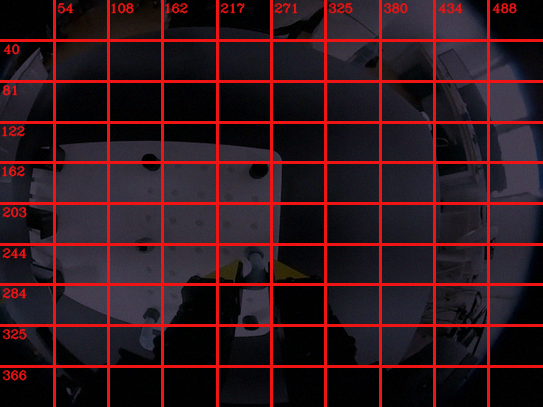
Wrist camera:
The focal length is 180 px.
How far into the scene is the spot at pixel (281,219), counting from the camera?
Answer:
about 144 mm
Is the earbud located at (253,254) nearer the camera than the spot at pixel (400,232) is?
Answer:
yes
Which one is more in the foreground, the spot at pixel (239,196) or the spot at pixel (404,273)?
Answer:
the spot at pixel (239,196)
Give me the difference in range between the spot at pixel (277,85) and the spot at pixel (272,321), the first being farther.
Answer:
about 26 mm
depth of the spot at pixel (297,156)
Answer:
about 154 mm
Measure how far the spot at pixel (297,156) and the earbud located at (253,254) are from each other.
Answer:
about 92 mm
